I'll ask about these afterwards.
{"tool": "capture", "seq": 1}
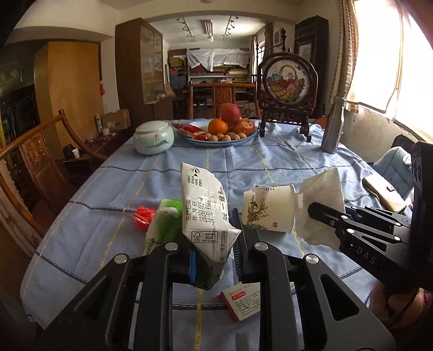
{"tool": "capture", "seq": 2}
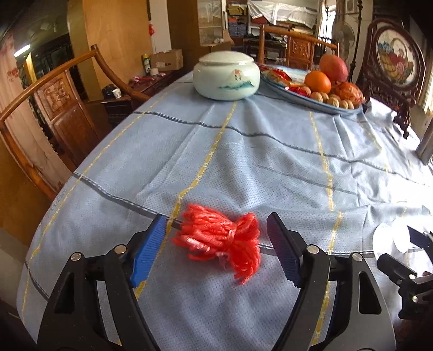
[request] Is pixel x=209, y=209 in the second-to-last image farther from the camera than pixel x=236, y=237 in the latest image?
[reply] Nope.
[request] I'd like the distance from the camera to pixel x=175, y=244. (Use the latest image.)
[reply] Roughly 131 millimeters.
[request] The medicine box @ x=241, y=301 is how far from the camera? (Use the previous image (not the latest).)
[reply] Roughly 148 millimeters.
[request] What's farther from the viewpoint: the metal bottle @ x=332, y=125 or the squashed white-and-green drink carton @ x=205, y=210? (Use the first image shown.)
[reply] The metal bottle.
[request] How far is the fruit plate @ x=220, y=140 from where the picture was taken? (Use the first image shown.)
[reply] Roughly 553 millimeters.
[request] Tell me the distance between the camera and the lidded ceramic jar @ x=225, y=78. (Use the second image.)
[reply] Roughly 259 millimeters.
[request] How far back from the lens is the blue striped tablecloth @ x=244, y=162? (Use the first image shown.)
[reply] Roughly 456 millimeters.
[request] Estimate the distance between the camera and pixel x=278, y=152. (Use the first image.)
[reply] Roughly 524 millimeters.
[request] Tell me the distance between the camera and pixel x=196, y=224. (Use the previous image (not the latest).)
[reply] Roughly 83 millimeters.
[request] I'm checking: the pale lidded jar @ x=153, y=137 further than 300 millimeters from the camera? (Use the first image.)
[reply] Yep.
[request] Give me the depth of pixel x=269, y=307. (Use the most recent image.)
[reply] Roughly 95 millimeters.
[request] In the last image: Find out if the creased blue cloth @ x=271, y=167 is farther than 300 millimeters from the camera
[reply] Nope.
